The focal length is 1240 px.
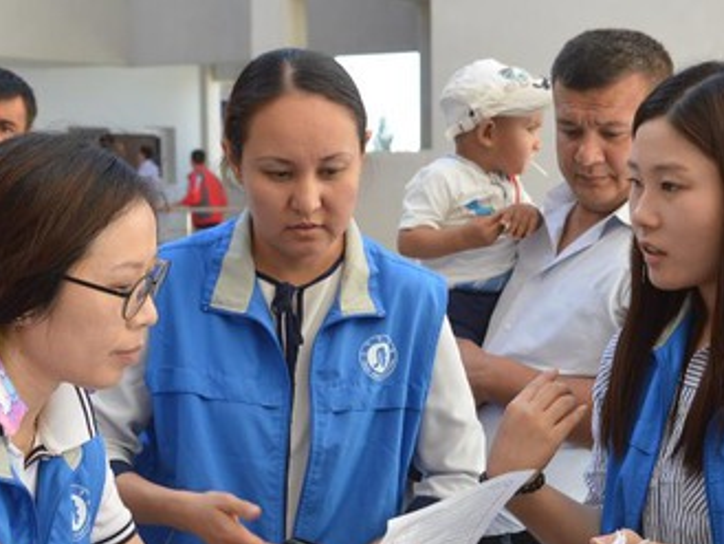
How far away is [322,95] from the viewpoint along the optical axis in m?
1.86

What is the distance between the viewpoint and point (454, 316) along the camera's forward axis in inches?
105

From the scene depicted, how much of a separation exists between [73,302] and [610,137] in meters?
1.17

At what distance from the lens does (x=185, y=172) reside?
2066cm

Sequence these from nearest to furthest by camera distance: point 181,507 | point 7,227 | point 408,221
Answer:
point 7,227 < point 181,507 < point 408,221

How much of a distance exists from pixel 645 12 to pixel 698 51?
62 cm

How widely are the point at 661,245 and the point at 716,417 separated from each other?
242 millimetres

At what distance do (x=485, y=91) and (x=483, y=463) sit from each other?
1.35 metres

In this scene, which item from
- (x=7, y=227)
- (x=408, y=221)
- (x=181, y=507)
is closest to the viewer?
(x=7, y=227)

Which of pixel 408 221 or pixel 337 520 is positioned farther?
pixel 408 221

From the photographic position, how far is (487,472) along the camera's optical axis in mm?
1811

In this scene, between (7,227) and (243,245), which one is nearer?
(7,227)

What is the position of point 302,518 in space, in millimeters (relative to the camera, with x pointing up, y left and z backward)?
(-368, 88, -1846)

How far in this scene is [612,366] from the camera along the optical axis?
1818 millimetres

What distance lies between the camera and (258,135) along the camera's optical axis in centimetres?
186

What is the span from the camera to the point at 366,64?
16656mm

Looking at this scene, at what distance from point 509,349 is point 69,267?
1.08 metres

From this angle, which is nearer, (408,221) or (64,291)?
(64,291)

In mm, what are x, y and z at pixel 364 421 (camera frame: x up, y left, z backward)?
(-223, -4, -1840)

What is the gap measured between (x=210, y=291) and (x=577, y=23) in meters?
9.93

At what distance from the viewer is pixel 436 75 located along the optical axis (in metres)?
12.0

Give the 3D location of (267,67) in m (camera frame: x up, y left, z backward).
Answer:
(0.31, 0.14, -1.90)

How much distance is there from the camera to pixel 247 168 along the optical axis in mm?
1898
